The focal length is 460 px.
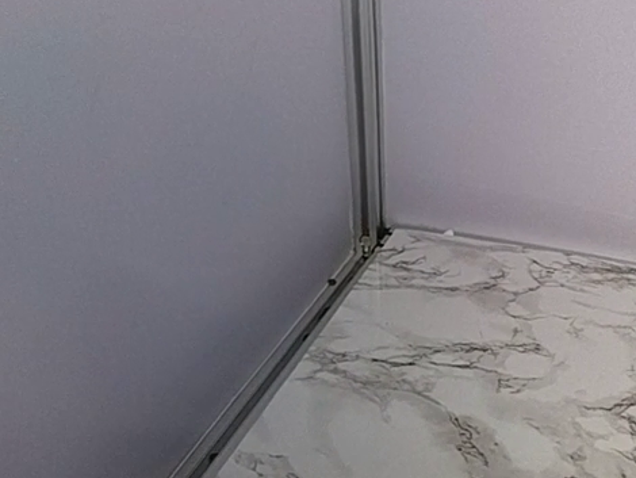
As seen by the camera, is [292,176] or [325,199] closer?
[292,176]

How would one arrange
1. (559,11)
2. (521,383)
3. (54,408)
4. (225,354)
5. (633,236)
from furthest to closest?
(633,236) > (559,11) > (225,354) > (521,383) > (54,408)

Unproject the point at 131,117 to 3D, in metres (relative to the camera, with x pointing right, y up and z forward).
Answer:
(-0.102, 0.067, 0.232)

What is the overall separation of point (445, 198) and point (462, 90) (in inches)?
4.90

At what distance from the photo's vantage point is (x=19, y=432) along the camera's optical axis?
17.8cm

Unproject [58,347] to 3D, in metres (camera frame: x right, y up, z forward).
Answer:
(-0.132, -0.052, 0.202)

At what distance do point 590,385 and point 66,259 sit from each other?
12.92 inches

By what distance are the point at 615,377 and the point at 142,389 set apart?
317 mm

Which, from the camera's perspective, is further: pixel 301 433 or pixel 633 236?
pixel 633 236

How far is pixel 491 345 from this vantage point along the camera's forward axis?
0.312 metres

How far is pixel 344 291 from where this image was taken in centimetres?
43.8

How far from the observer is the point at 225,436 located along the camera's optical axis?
0.304 meters

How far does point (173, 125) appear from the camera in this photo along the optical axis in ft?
0.862

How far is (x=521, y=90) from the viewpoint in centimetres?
41.2

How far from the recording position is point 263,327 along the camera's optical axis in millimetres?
380

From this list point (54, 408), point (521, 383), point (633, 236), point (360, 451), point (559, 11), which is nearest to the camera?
point (54, 408)

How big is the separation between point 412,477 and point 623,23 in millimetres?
428

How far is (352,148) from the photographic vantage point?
0.497 meters

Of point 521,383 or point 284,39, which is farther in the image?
point 284,39

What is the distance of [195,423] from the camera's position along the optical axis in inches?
11.94

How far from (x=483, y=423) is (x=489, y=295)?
14.3cm

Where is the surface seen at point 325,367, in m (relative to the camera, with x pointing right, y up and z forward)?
(0.005, -0.090, 0.313)

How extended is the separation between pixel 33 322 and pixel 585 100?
478 mm
